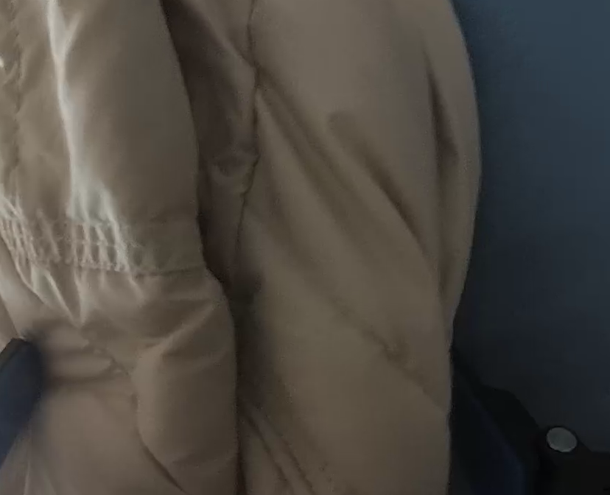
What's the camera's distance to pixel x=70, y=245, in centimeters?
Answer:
~8.1 centimeters
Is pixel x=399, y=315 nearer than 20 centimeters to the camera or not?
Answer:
yes
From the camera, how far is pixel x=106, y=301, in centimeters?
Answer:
~8.0 centimeters
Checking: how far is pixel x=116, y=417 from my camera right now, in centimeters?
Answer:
~8.3 centimeters
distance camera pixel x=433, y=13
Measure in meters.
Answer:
~0.103 meters
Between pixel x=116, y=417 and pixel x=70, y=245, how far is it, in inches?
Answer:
~1.5 inches
